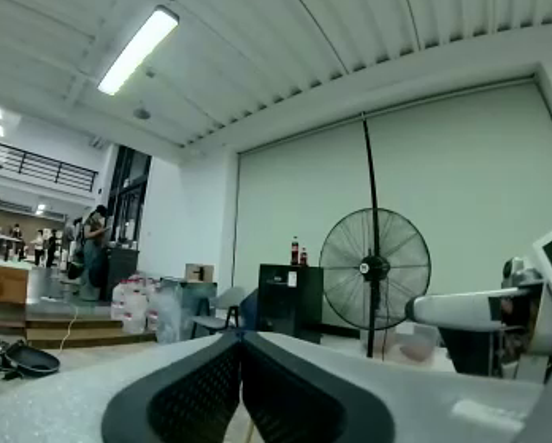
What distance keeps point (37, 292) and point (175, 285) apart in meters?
2.271

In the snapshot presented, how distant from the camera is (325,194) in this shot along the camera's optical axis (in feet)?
8.315

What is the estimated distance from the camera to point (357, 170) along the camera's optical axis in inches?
93.43

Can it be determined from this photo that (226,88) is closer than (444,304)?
No

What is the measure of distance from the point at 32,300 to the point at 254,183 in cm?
326.2

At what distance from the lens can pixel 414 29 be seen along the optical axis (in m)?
1.610

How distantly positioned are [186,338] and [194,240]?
1.390m

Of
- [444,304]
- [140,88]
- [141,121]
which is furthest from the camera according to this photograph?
[141,121]

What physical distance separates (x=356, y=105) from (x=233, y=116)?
61.32 inches

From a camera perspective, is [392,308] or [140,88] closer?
[392,308]

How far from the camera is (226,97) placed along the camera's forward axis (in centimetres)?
257.0

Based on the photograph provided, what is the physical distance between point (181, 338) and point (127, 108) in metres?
2.949

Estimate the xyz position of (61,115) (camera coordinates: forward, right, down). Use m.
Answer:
(2.142, -2.653, -1.357)

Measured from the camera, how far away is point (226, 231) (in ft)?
9.975

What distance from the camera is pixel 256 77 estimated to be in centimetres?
225.9

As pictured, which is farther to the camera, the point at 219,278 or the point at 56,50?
the point at 219,278

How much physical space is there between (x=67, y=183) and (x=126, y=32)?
5178 mm

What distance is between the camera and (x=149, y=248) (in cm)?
393.4

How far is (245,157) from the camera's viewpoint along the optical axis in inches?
130.05

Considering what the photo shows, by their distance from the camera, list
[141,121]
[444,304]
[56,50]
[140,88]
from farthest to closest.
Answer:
1. [141,121]
2. [140,88]
3. [56,50]
4. [444,304]

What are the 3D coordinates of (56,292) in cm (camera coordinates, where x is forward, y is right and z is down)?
(269.6, -331.1, 113.7)

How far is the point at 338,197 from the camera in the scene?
2.445 meters

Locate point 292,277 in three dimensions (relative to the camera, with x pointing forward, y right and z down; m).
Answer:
(1.718, 0.124, 0.401)
